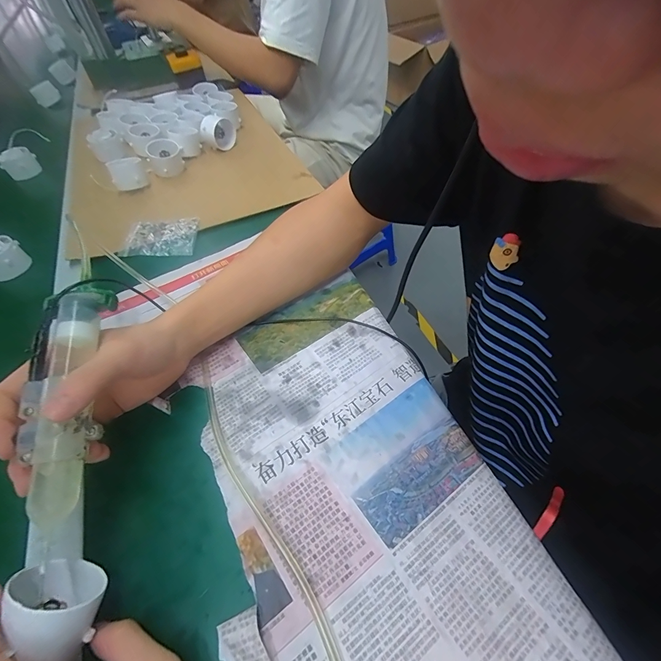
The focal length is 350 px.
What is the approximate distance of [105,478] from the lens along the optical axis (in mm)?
277

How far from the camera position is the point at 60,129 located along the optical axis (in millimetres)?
841

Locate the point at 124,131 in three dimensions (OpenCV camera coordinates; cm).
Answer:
(-36.9, -35.7, 62.4)

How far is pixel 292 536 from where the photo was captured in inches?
9.95

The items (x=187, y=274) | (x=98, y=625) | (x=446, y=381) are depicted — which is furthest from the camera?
(x=446, y=381)

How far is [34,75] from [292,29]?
1451 millimetres

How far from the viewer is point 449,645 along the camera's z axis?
0.21 metres

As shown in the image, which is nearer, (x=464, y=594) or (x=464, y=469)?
(x=464, y=594)

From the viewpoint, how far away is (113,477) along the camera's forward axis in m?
0.28

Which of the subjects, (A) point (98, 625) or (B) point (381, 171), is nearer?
(A) point (98, 625)

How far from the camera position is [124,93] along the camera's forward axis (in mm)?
833

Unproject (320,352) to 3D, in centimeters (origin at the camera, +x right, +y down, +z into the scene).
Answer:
(-1.0, 2.2, 35.1)

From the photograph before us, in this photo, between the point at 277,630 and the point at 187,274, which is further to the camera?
the point at 187,274

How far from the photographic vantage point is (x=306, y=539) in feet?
0.83

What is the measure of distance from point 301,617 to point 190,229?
17.68 inches

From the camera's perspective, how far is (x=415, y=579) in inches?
9.19

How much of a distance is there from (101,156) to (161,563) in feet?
2.13

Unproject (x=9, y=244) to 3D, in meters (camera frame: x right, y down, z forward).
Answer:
(-0.418, -0.112, 0.454)

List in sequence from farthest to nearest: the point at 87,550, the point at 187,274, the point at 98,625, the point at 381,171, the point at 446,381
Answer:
the point at 446,381 > the point at 187,274 > the point at 381,171 > the point at 87,550 > the point at 98,625

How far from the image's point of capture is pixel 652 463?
341 mm

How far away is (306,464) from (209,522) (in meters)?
0.08

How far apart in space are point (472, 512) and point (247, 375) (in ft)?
0.72

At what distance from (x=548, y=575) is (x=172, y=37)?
1141mm
